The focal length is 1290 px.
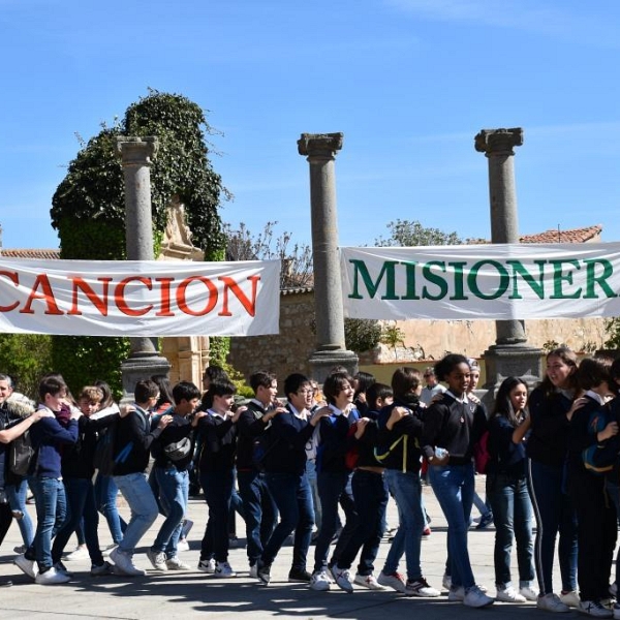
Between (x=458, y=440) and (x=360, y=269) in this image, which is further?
(x=360, y=269)

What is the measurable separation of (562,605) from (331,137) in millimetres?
12302

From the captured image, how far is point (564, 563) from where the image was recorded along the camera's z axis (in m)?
8.97

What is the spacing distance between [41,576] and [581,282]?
31.7 ft

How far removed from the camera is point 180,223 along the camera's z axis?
2670 cm

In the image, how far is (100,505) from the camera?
1177cm

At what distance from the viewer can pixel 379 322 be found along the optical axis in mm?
36031

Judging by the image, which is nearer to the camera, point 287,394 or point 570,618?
point 570,618

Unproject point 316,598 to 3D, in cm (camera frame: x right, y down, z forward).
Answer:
(5, 215, 959)

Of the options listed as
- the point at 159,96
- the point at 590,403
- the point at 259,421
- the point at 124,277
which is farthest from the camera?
the point at 159,96

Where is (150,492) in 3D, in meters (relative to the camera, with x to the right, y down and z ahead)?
(-1.36, 1.55, 10.98)

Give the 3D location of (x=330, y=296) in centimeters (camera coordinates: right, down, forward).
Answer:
(31, -22, 2008)

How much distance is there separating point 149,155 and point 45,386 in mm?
9805

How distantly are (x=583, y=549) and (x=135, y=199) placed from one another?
1257 centimetres

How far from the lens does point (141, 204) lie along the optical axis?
1983cm

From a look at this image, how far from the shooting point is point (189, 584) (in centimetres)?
1049

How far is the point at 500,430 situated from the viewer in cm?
935

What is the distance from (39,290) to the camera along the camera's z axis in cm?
1642

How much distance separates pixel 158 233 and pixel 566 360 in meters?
17.2

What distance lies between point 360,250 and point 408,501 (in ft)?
26.6

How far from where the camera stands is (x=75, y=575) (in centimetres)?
1127

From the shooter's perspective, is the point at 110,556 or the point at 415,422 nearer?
the point at 415,422

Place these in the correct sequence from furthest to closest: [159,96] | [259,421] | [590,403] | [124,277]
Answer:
1. [159,96]
2. [124,277]
3. [259,421]
4. [590,403]
